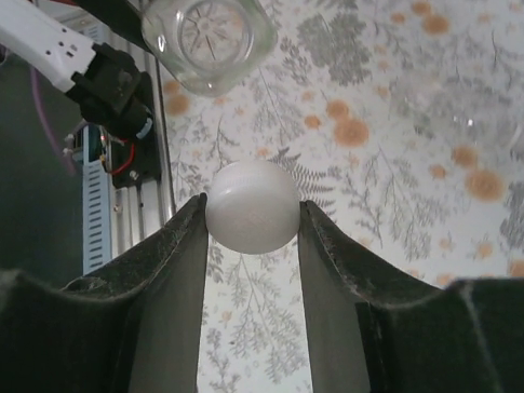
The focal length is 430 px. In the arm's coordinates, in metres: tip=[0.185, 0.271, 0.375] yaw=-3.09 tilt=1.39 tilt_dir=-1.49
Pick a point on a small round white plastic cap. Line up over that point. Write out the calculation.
Small round white plastic cap: at (253, 203)
Going straight down, the gripper lands at: (254, 208)
Error right in the picture ~ 0.003 m
Error up in the picture ~ -0.004 m
Picture right, in the arm's axes = (cos(yaw), sin(yaw)) = (cos(-3.09), sin(-3.09)) = (-0.999, -0.052)
Picture up, in the arm's axes = (-sin(yaw), cos(yaw)) = (0.052, -0.999)
Move = error right * picture right + error up * picture up = 0.003 * (-0.999, -0.052) + (-0.004) * (0.052, -0.999) = (-0.003, 0.004) m
Goal = tip + move = (0.185, 0.271) + (-0.003, 0.004) = (0.182, 0.275) m
Length of the move = sqrt((-0.003)**2 + 0.004**2) = 0.005 m
Lined up before the move (within 0.02 m)? 0.005 < 0.02, so yes
